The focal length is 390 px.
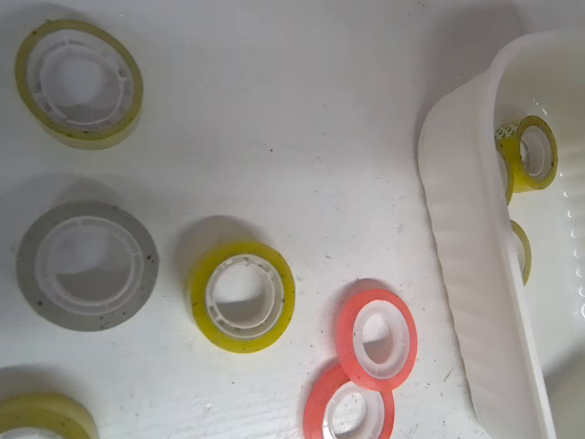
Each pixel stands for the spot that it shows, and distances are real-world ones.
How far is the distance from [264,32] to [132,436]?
0.618 feet

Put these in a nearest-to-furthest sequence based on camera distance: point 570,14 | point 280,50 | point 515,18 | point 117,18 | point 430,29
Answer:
point 117,18 → point 280,50 → point 430,29 → point 515,18 → point 570,14

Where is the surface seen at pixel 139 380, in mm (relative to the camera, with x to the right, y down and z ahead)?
(-66, 66, 173)

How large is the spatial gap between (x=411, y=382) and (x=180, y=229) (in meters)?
0.158

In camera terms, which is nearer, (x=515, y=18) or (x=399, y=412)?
(x=399, y=412)

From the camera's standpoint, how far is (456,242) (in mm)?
213

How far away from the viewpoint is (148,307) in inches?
6.97

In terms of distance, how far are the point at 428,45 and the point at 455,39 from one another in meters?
0.026

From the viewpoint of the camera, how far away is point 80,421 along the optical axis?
15.2 cm

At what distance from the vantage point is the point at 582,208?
10.95 inches

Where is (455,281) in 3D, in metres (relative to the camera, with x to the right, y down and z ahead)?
(0.098, 0.035, 0.224)

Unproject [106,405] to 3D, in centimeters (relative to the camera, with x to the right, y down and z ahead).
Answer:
(-7.7, 7.3, 16.8)

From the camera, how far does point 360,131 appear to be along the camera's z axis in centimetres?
22.5

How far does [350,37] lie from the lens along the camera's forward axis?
226mm

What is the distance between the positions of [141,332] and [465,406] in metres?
0.204

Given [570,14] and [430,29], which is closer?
[430,29]

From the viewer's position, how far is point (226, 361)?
0.616ft

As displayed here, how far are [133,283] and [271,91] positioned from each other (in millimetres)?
110

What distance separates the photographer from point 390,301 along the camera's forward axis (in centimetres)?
21.6

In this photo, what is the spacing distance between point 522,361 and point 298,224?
0.131 m

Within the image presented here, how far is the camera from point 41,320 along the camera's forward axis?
16.2cm

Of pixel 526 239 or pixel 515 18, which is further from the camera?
pixel 515 18

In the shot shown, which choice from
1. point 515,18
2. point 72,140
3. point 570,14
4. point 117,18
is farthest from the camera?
point 570,14
